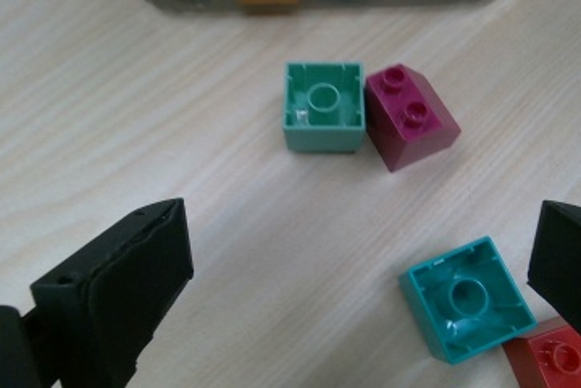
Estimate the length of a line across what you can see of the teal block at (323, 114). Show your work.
True span ≈ 3.6 cm
Edge pixels: (323, 63), (323, 151)
Span in pixels = 151 − 63 = 88 px
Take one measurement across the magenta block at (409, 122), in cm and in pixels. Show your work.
True span ≈ 3.9 cm
Edge pixels: (384, 70), (426, 156)
Span in pixels = √((426 − 384)² + (156 − 70)²) = 96 px
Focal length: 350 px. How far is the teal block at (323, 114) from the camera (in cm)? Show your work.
Distance = focal length × true span / span in pixels = 350 × 3.6 / 88 = 14.3 cm
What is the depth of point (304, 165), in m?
0.155
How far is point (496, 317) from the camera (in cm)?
11.9
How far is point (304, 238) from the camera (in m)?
0.144
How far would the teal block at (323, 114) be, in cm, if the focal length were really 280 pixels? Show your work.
Distance = focal length × true span / span in pixels = 280 × 3.6 / 88 = 11.5 cm
